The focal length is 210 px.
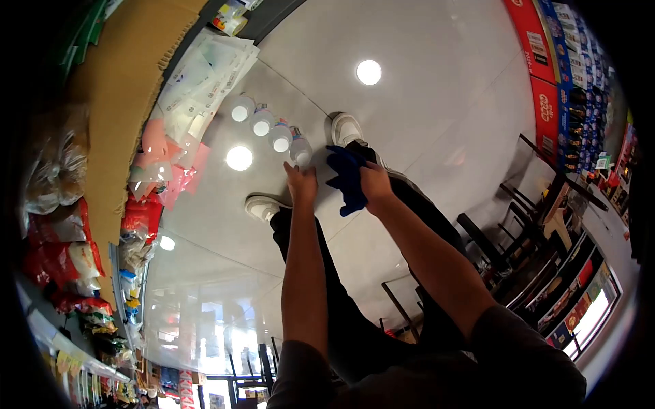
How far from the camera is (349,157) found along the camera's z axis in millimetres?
458

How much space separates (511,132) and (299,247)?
147.3 cm

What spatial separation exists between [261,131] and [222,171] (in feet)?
1.124

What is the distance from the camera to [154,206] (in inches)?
18.35

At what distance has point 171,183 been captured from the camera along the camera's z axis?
0.482 m

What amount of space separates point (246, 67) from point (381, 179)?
0.405 meters

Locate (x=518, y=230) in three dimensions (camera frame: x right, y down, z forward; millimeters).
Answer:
(2257, 227, 1676)

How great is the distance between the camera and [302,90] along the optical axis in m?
0.580

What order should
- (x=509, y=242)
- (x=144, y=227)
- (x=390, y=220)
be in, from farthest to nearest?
(x=509, y=242) > (x=144, y=227) > (x=390, y=220)

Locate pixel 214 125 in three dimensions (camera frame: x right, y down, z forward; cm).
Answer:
(-36.3, -27.8, 56.5)

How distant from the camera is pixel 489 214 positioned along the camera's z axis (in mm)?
1967

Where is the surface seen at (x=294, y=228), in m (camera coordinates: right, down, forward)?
(-0.067, 0.036, 0.435)

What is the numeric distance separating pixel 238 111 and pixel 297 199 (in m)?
0.244

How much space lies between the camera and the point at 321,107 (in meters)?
0.627

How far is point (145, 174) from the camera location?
380 millimetres

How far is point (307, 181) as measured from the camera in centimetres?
47.9

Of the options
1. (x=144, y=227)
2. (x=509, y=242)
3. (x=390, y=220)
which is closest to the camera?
(x=390, y=220)

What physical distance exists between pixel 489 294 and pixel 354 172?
361 millimetres

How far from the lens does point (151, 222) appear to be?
0.458m

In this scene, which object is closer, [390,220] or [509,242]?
[390,220]

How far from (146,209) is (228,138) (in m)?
0.362

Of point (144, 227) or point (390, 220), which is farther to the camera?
point (144, 227)
